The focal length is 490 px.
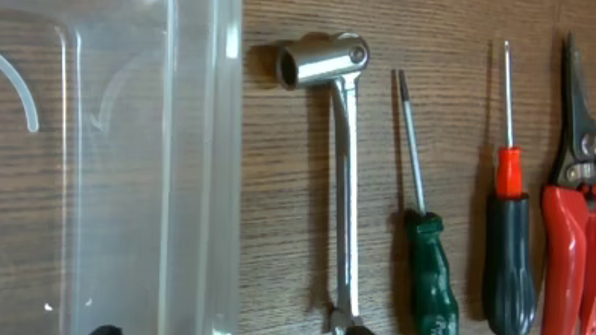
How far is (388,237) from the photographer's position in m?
0.226

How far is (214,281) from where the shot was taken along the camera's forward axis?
183 mm

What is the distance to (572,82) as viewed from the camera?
0.887 feet

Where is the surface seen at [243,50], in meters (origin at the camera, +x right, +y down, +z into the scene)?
(-0.020, -0.042, 0.177)

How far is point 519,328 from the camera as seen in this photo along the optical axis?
0.833 ft

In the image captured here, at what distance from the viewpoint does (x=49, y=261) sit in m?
0.150

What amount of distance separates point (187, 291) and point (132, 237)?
0.030m

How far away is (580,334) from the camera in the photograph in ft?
0.983

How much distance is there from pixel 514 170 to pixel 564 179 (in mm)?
48

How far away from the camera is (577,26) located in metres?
0.276

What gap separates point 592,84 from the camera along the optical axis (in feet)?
0.954

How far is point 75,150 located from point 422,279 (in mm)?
155

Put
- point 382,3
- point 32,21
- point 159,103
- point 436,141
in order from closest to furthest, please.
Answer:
point 32,21, point 159,103, point 382,3, point 436,141

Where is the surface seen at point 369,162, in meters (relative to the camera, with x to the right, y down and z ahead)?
(0.029, -0.002, 0.215)

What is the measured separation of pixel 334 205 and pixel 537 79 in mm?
134

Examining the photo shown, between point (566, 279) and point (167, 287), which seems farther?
point (566, 279)

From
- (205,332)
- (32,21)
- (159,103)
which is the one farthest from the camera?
(205,332)

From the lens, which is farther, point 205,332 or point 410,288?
point 410,288

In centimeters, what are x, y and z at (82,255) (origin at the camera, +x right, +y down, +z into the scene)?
(-7.2, 2.9, 15.6)

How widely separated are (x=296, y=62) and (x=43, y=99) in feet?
0.276

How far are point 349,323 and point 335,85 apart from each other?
0.098 meters

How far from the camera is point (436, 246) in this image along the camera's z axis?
222mm

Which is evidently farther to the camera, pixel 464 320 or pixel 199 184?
pixel 464 320
